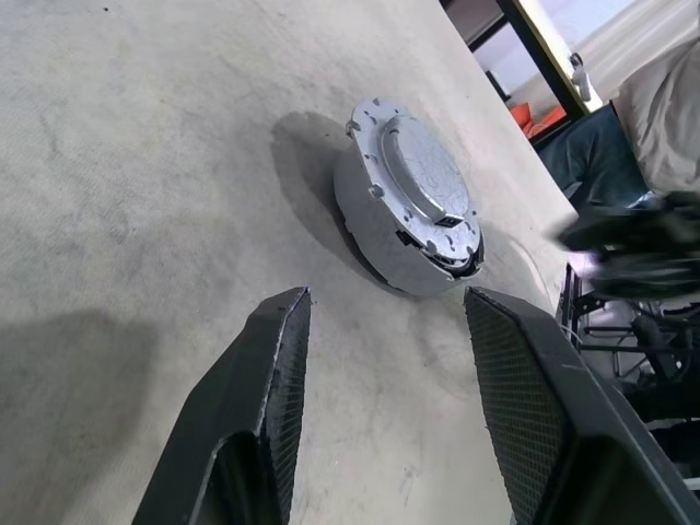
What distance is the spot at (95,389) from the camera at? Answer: roughly 9 centimeters
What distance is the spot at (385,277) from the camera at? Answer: roughly 19 centimeters
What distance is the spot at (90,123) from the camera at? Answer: roughly 12 centimeters
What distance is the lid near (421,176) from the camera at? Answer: roughly 19 centimeters
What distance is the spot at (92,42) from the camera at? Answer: roughly 13 centimeters
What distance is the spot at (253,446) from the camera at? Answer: roughly 6 centimeters
